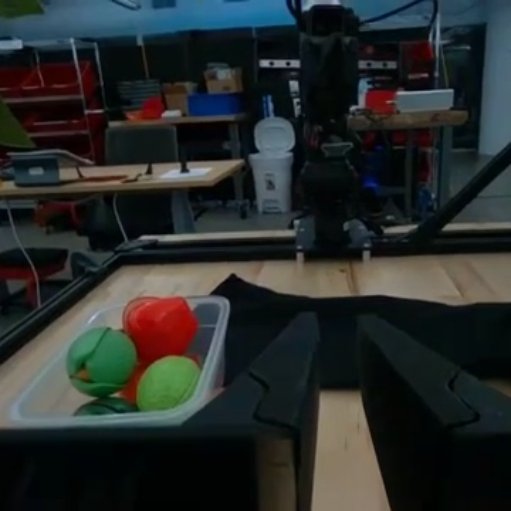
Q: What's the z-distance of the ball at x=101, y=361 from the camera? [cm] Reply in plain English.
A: In this image, the depth of the ball at x=101, y=361 is roughly 32.8 cm.
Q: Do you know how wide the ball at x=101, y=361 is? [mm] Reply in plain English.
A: In reality, the ball at x=101, y=361 is 47 mm wide.
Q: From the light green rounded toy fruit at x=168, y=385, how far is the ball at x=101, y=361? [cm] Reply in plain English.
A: The light green rounded toy fruit at x=168, y=385 and the ball at x=101, y=361 sit about 5.6 cm from each other.
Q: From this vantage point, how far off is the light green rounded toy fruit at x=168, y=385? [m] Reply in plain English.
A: From the lens, the light green rounded toy fruit at x=168, y=385 is about 0.314 m away.
